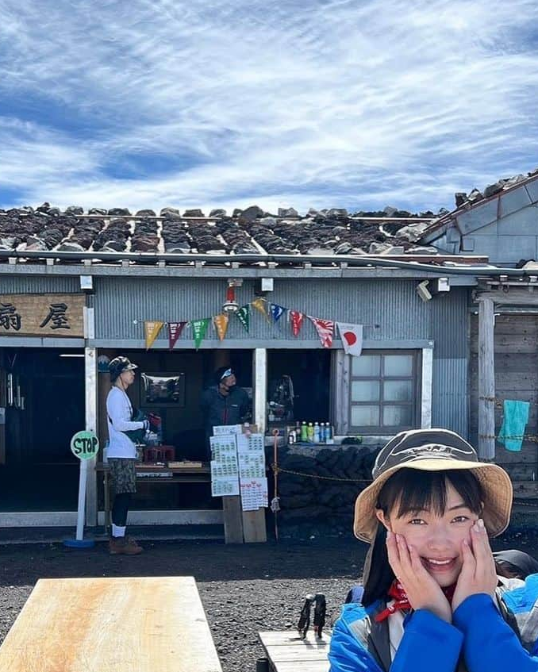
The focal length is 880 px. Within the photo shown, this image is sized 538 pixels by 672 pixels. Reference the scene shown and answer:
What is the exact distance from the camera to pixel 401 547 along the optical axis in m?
1.97

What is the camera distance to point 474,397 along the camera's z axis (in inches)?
442

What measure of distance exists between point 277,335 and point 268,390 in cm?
171

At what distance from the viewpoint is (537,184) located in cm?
1198

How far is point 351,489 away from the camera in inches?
399

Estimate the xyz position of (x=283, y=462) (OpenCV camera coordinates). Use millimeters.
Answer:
(169, 1474, 10233)

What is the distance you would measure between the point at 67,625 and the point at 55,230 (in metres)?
8.75

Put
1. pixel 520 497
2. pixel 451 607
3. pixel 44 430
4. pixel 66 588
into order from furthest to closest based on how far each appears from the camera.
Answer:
pixel 44 430 > pixel 520 497 > pixel 66 588 > pixel 451 607

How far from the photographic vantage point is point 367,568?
219cm

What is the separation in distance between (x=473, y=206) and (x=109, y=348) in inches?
200

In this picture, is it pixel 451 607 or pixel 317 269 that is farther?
pixel 317 269

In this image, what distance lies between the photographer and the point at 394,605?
2.09 m

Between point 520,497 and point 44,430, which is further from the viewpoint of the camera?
point 44,430

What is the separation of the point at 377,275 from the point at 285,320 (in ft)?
3.98

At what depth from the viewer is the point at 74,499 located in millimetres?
11822

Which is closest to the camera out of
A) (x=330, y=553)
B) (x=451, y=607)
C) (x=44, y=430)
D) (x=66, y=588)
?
(x=451, y=607)

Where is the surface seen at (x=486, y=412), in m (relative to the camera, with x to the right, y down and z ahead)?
(2.68, 0.96, 11.12)

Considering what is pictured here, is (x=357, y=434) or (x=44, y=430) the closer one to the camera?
(x=357, y=434)

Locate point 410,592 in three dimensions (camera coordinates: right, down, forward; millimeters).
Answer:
(309, 560, 1930)

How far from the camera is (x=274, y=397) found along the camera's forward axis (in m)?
12.0

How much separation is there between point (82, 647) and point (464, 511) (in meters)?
2.40

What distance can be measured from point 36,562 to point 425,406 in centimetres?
500

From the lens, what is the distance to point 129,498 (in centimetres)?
952
